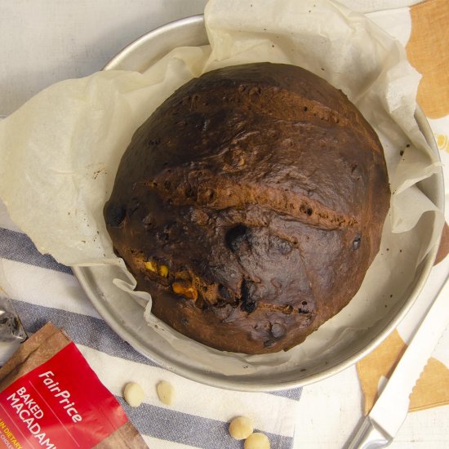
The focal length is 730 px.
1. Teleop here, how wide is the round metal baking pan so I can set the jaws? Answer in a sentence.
The real-world width of the round metal baking pan is close to 282 mm.
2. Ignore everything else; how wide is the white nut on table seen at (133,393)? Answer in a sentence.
The span of the white nut on table seen at (133,393) from edge to edge is 16 mm.
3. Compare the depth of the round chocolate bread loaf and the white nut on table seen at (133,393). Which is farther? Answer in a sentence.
Comparing the round chocolate bread loaf with the white nut on table seen at (133,393), the object at greater depth is the white nut on table.
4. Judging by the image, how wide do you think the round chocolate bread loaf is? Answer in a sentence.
The span of the round chocolate bread loaf from edge to edge is 194 mm.
